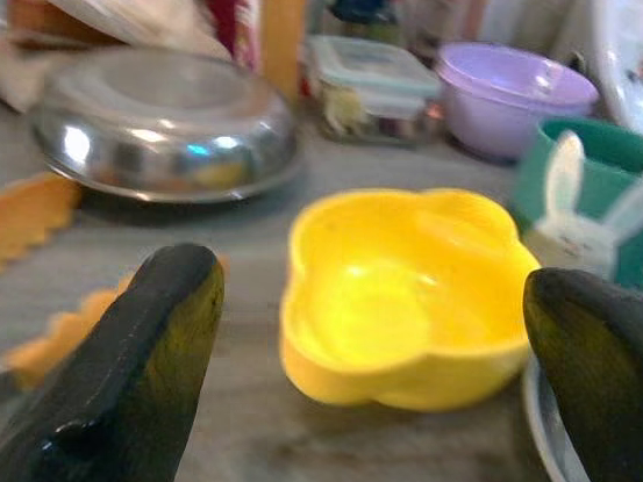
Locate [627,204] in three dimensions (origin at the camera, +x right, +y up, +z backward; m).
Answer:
(0.137, 0.016, -0.204)

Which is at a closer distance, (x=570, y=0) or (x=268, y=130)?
(x=268, y=130)

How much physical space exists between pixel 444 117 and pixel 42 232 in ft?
1.14

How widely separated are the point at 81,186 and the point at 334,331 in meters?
0.18

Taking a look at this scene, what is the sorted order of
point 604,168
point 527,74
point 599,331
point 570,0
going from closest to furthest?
1. point 599,331
2. point 604,168
3. point 527,74
4. point 570,0

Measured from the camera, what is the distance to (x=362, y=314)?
0.22 metres

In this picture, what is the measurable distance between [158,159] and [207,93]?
0.07m

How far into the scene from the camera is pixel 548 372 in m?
0.09

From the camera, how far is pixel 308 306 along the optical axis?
195 millimetres

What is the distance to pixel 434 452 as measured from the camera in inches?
6.92

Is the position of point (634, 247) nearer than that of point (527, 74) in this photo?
Yes

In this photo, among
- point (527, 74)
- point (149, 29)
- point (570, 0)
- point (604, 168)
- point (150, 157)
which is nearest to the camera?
point (604, 168)

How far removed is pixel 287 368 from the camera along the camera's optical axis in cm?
15.8

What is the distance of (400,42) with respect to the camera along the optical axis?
20.59 inches

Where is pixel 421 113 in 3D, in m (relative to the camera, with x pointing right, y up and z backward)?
(0.087, 0.111, -0.410)

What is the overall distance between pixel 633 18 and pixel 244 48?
0.36 meters

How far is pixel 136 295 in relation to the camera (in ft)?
0.25

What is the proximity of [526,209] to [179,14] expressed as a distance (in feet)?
0.97

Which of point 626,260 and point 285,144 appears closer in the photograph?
point 626,260

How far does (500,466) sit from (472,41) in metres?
0.46

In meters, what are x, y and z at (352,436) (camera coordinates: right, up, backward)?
(0.012, -0.074, -0.178)

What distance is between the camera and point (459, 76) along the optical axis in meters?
0.40

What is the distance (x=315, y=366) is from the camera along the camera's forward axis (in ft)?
0.47
